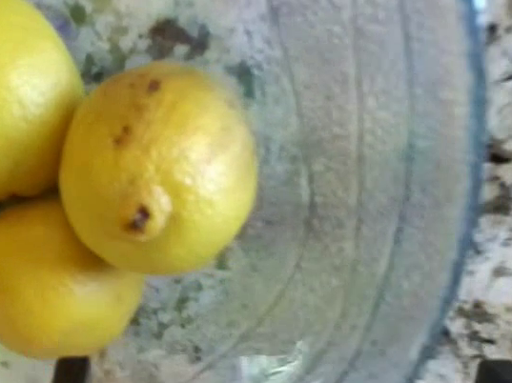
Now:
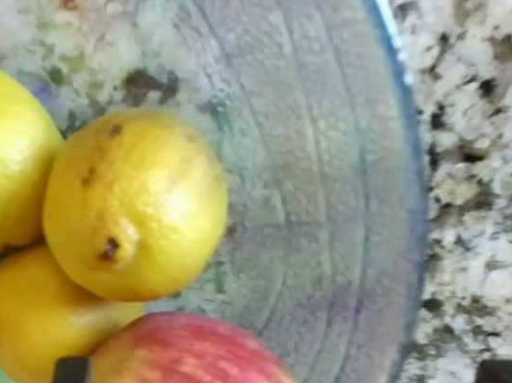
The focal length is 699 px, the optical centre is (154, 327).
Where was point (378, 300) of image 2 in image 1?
[402, 295]
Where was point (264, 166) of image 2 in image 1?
[294, 139]
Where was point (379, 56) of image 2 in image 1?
[457, 33]
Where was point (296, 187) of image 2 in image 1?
[326, 166]
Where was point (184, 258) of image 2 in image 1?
[214, 235]
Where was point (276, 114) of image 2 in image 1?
[317, 86]
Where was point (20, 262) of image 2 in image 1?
[24, 215]
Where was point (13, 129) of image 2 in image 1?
[36, 68]
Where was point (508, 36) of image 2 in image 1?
out of view
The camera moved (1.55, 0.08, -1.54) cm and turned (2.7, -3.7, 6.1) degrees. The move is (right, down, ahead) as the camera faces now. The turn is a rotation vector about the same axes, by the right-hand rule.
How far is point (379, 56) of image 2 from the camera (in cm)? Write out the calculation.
Match in image 1: (457, 33)
Lens distortion: small
With the camera's turn undone = (457, 33) rotated by (-2.7, 3.7, -6.1) degrees = (473, 30)
Parallax in x = 473 - 379 = 94 px
Pixels from centre = 473 - 154 = 319 px
Depth = (focal length · move right - pixels from centre · move ahead) / parallax = (699 · 1.55 - 319 · (-1.54)) / 94 = (1083.45 - (-491.26)) / 94 = 1574.71 / 94 = 16.8 cm
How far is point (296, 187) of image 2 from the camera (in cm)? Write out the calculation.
Match in image 1: (326, 166)
Lens distortion: small
With the camera's turn undone = (326, 166) rotated by (-2.7, 3.7, -6.1) degrees = (356, 178)
Parallax in x = 356 - 296 = 60 px
Pixels from centre = 356 - 154 = 202 px
Depth = (focal length · move right - pixels from centre · move ahead) / parallax = (699 · 1.55 - 202 · (-1.54)) / 60 = (1083.45 - (-311.08)) / 60 = 1394.53 / 60 = 23.2 cm
